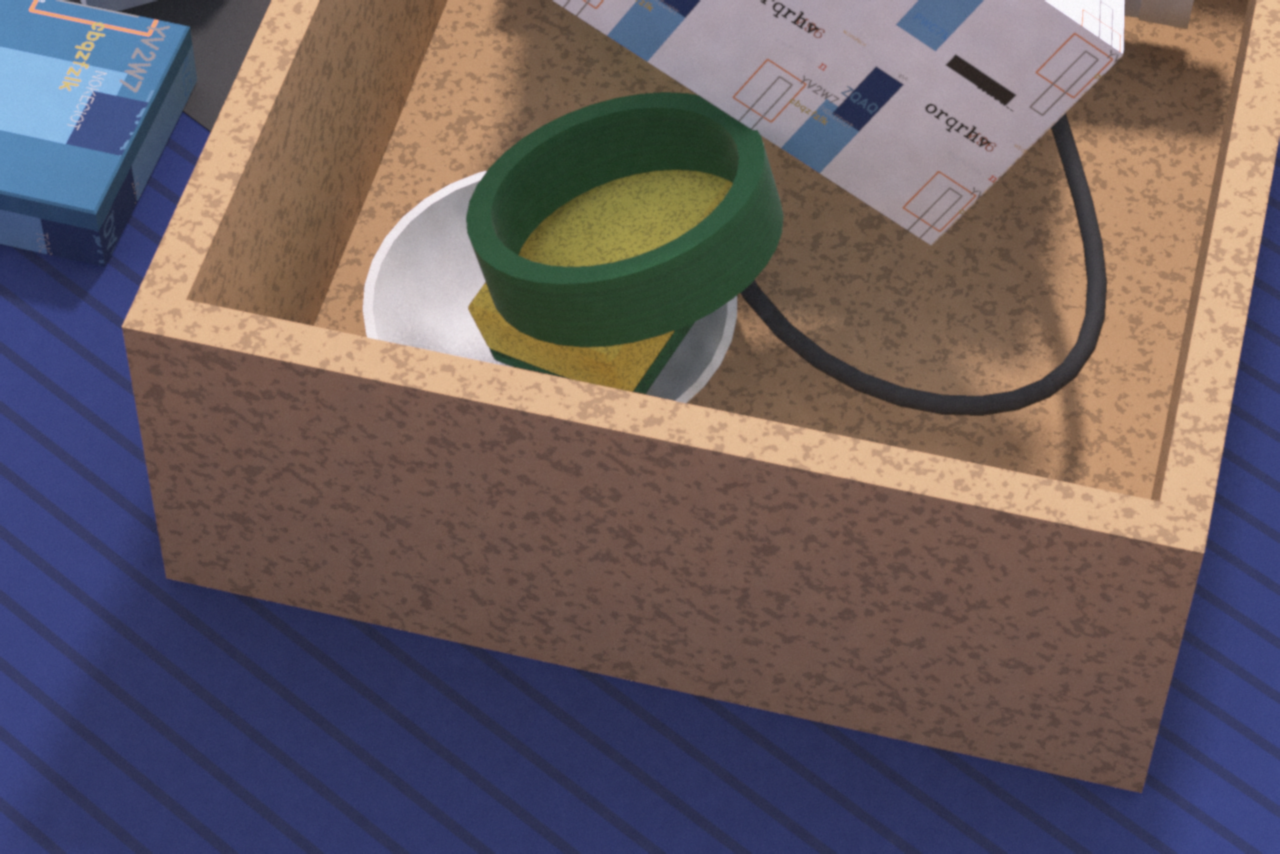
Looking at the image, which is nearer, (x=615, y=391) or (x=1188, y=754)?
(x=615, y=391)

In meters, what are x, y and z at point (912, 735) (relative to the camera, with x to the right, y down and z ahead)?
(0.080, 0.091, 0.950)

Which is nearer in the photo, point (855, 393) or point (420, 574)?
point (420, 574)

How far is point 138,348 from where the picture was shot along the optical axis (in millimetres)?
897

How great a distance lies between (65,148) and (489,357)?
0.16 meters

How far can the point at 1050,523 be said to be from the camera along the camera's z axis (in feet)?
2.81

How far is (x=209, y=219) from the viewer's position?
36.04 inches

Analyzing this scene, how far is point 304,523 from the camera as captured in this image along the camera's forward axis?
944 mm

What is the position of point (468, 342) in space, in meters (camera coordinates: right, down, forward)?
(-0.055, -0.027, 1.035)

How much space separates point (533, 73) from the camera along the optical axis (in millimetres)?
1114

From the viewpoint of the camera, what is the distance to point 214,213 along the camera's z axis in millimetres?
917

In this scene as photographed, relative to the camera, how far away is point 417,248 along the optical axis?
3.388 ft

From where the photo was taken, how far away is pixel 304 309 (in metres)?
1.03

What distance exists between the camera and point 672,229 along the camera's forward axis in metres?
0.99

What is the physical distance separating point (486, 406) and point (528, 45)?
0.905 feet

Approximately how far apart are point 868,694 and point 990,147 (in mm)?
165

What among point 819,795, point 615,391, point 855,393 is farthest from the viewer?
point 855,393

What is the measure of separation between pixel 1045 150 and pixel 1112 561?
0.878 feet

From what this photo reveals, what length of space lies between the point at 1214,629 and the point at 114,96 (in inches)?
15.69

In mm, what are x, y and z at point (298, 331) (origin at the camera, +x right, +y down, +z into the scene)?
(-94, -26, 891)

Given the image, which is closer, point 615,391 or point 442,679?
point 615,391

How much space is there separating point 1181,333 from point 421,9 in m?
0.28

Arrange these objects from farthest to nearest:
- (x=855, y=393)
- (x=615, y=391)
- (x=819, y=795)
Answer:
(x=855, y=393) → (x=819, y=795) → (x=615, y=391)
